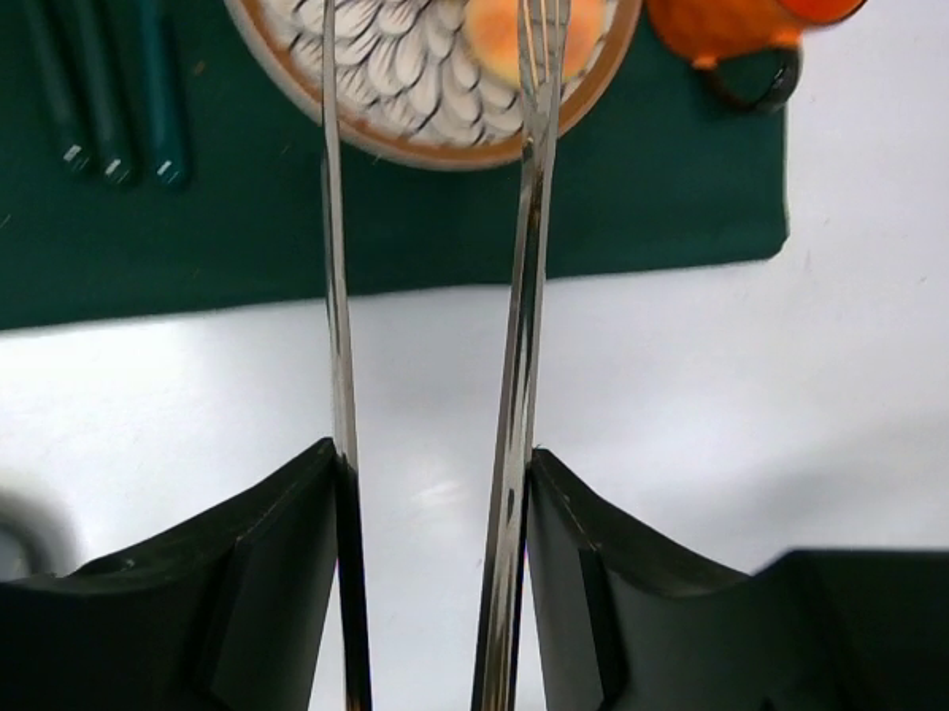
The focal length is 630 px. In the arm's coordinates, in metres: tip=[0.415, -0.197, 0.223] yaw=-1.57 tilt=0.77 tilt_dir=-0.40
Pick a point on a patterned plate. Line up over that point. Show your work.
Patterned plate: at (419, 103)
Spot straight below the gripper: (314, 353)
Error right in the image ≈ 0.052 m
Error up in the image ≈ 0.126 m
Image right, in the arm's axes = (cos(yaw), sin(yaw)) = (cos(-1.57), sin(-1.57)) = (0.001, -1.000)
Image up, in the arm's axes = (-sin(yaw), cos(yaw)) = (1.000, 0.001)
Move = error right × image right + error up × image up = 0.052 × (0.001, -1.000) + 0.126 × (1.000, 0.001) = (0.126, -0.052) m
Goal = tip + move = (0.415, -0.197) + (0.126, -0.052) = (0.541, -0.249) m
Distance to move = √(0.126² + (-0.052)²) = 0.136 m
Lined up before moving (within 0.02 m)? 0.136 ≥ 0.02, so no
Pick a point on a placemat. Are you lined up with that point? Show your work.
Placemat: at (670, 181)
Spot straight below the gripper: (314, 353)
Error right in the image ≈ 0.211 m
Error up in the image ≈ 0.099 m
Image right, in the arm's axes = (cos(yaw), sin(yaw)) = (cos(-1.57), sin(-1.57)) = (0.001, -1.000)
Image up, in the arm's axes = (-sin(yaw), cos(yaw)) = (1.000, 0.001)
Move = error right × image right + error up × image up = 0.211 × (0.001, -1.000) + 0.099 × (1.000, 0.001) = (0.099, -0.211) m
Goal = tip + move = (0.415, -0.197) + (0.099, -0.211) = (0.514, -0.408) m
Distance to move = √(0.099² + (-0.211)²) = 0.233 m
Lined up (within 0.02 m)? 0.233 ≥ 0.02, so no
